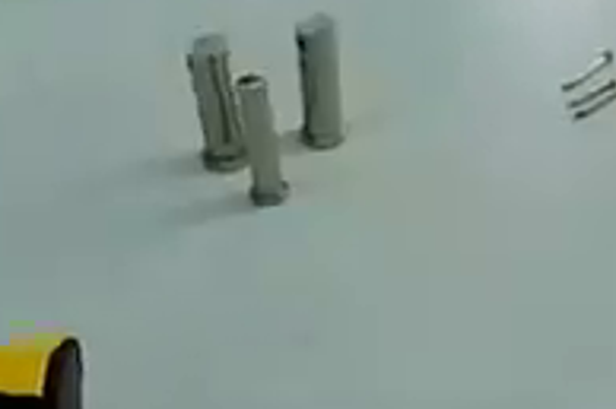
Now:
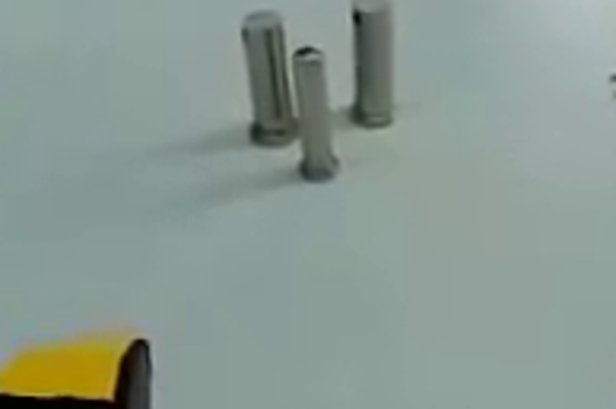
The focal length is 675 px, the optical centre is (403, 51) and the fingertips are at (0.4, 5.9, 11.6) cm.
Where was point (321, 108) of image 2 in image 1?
[268, 133]
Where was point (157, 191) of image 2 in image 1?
[112, 219]
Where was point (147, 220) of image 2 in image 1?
[103, 247]
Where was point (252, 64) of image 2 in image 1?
[199, 91]
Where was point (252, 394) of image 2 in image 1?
out of view
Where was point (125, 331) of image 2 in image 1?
[58, 332]
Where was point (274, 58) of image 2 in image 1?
[220, 85]
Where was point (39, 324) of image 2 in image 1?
out of view
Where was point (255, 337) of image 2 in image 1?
[209, 362]
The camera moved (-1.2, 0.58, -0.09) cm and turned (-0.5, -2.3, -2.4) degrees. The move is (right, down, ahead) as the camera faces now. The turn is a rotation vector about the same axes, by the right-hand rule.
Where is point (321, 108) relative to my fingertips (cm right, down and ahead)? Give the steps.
Same point in image 1: (268, 133)
Lens distortion: small
Corrected for the turn = (268, 133) rotated by (0.5, 2.3, 2.4) degrees = (293, 121)
Disparity in x = 293 - 321 = -28 px
Pixels from centre = 293 - 403 = -110 px
Depth = (focal length * move right - pixels from centre * move ahead) / disparity = (675 * (-1.2) - (-110) * (-0.09)) / (-28) = (-810 - 9.9) / (-28) = -819.9 / (-28) = 29.3 cm
Right of the camera = (x - centre x) * depth / focal length = (321 - 403) * 29.3 / 675 = -3.6 cm
Down from the camera = (y - centre y) * depth / focal length = (108 - 51) * 29.3 / 675 = 2.5 cm
From the fingertips = (right, down, depth) - fingertips = (-3.6, 2.5, 29.3) - (0.4, 5.9, 11.6) = (-4.0, -3.4, 17.7) cm
If I closed now, would that point be between the fingertips? no
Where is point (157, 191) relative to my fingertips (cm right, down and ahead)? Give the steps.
Same point in image 1: (112, 219)
Lens distortion: too large to triangulate
Estimated depth: about 29.5 cm
Right of the camera: about -11.5 cm
Down from the camera: about 6.6 cm
From the fingertips = (right, down, depth) - fingertips = (-11.5, 6.6, 29.5) - (0.4, 5.9, 11.6) = (-11.9, 0.7, 17.9) cm
If I closed now, would that point be between the fingertips? no
